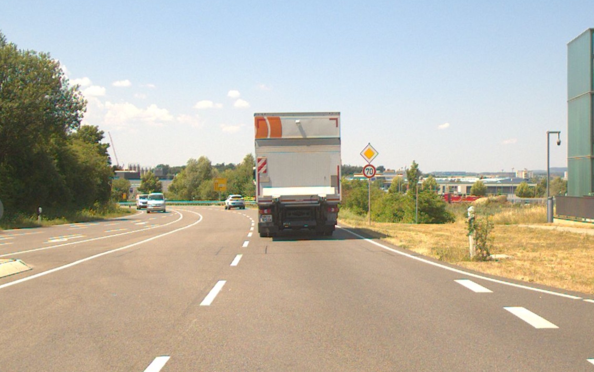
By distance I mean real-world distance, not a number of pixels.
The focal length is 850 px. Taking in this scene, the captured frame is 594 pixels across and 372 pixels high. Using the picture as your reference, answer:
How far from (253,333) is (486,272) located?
666cm

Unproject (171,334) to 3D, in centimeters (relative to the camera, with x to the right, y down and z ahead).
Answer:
(-125, 141, 858)

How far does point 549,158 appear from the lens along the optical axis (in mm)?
41620

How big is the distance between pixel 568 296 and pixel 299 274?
15.2 feet

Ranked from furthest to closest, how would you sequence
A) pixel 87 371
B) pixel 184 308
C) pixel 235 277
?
pixel 235 277
pixel 184 308
pixel 87 371

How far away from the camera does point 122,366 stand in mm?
7061

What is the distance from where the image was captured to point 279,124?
2457cm

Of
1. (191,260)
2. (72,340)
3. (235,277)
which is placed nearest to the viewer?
(72,340)

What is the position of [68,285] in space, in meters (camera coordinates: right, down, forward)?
(-3.48, 1.44, 13.22)

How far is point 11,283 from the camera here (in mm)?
13602

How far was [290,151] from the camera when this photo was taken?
2456 cm

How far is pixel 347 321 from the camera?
30.0 ft

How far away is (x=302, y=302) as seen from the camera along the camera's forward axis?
35.5 ft

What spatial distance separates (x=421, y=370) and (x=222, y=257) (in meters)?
11.9

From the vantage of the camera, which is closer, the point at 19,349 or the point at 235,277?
the point at 19,349

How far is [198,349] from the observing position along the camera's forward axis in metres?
7.69

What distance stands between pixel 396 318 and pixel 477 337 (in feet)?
4.21

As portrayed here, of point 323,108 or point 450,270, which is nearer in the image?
point 450,270

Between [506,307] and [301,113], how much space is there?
15210mm

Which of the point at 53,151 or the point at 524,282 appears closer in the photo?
the point at 524,282

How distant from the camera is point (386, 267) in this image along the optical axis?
15.1 meters

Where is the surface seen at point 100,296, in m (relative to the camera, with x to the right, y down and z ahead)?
(-2.60, 1.40, 11.49)

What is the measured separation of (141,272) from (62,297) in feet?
12.2
